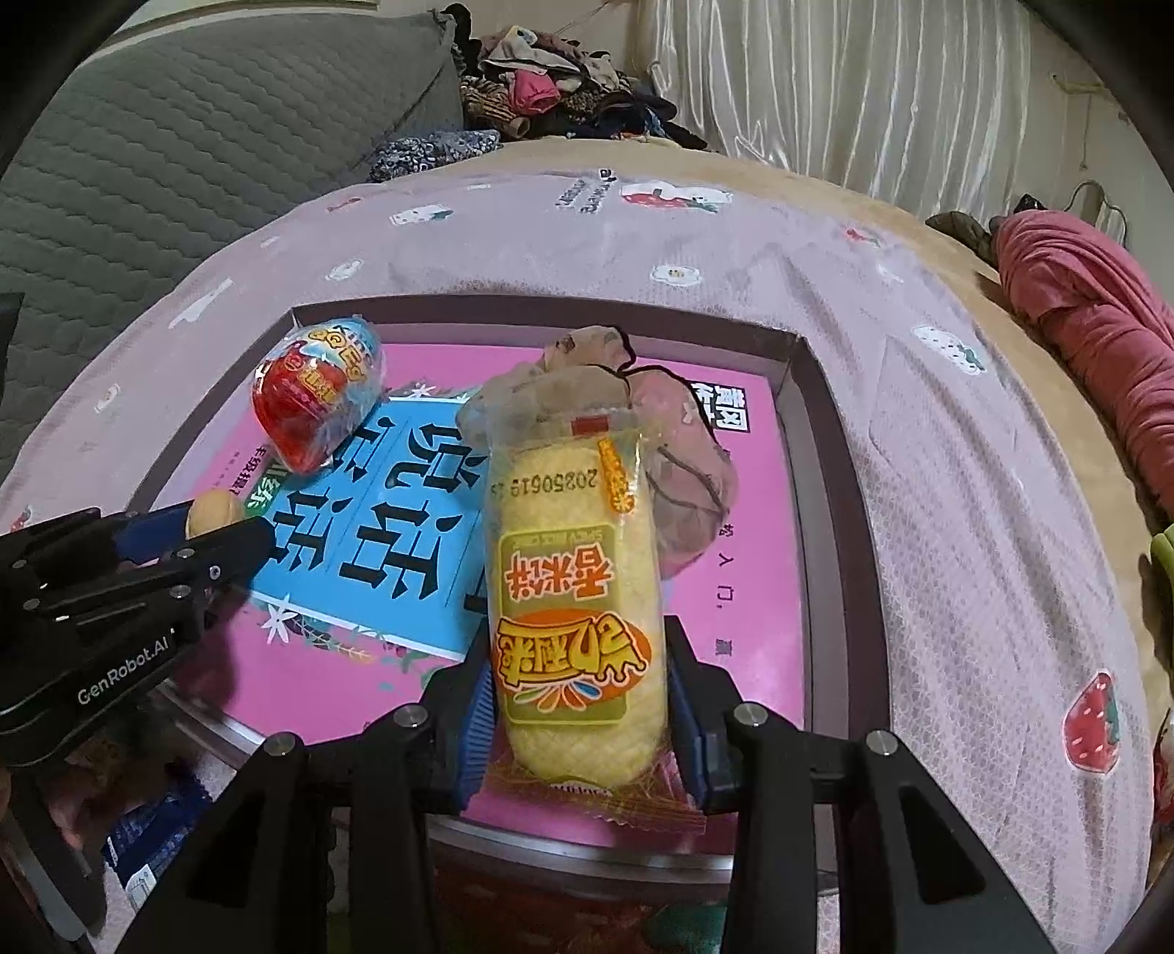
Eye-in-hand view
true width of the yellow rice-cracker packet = 4cm
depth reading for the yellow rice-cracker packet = 10cm
